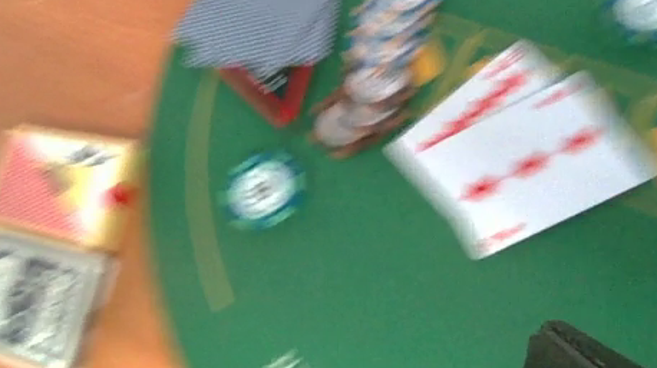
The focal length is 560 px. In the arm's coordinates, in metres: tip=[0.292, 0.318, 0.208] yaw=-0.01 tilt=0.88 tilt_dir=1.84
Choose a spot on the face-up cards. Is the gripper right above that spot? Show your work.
Face-up cards: at (520, 149)
Going straight down, the gripper lands at: (391, 363)
Offset right in the picture ≈ 0.072 m
Offset up in the picture ≈ 0.102 m
Picture right, in the arm's axes = (cos(yaw), sin(yaw)) = (cos(-0.01), sin(-0.01)) = (1.000, -0.010)
Picture up, in the arm's axes = (-sin(yaw), cos(yaw)) = (0.010, 1.000)
Move = offset right · picture right + offset up · picture up = 0.072 · (1.000, -0.010) + 0.102 · (0.010, 1.000) = (0.073, 0.101) m
Target = tip + move = (0.292, 0.318) + (0.073, 0.101) = (0.365, 0.419) m
Distance to move = √(0.073² + 0.101²) = 0.125 m
Lined up (within 0.02 m)? 0.125 ≥ 0.02, so no
